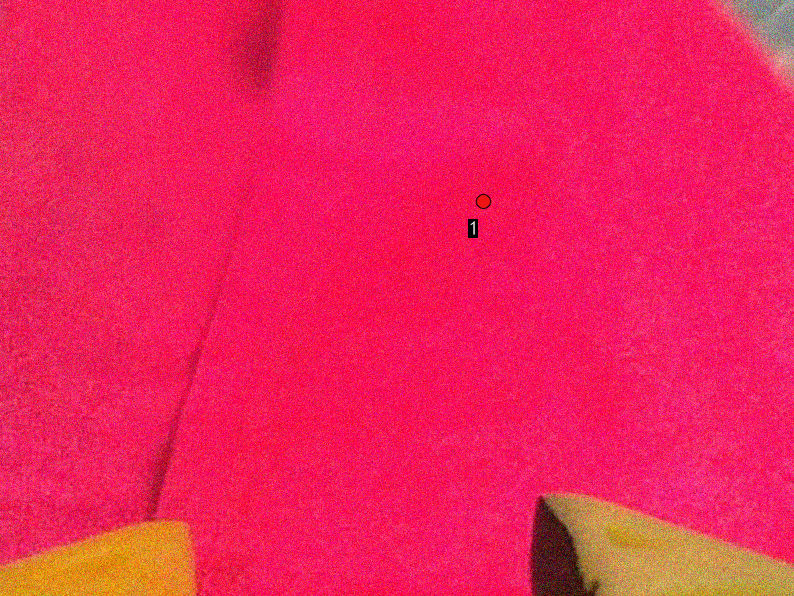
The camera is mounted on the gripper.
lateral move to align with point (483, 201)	3 cm right.
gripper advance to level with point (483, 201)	12 cm.
